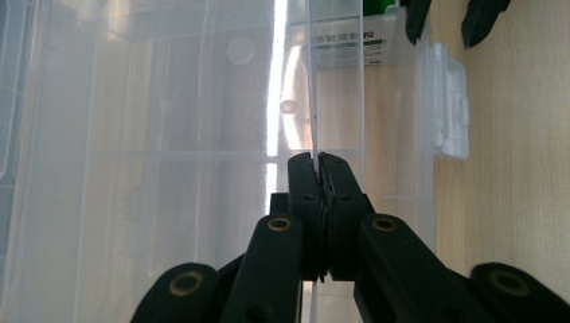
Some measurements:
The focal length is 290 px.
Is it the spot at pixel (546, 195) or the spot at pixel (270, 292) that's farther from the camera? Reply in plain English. The spot at pixel (546, 195) lies farther out.
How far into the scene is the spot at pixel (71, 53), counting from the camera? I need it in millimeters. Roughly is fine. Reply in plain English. Maybe 261 millimetres.
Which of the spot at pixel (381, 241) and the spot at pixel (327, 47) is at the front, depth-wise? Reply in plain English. Going with the spot at pixel (381, 241).
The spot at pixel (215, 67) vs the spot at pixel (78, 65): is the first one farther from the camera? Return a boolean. false
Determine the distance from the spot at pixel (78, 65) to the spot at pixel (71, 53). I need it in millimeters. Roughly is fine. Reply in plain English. Somewhere around 14 millimetres.
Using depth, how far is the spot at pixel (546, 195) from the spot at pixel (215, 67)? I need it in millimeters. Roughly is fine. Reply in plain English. Close to 279 millimetres.
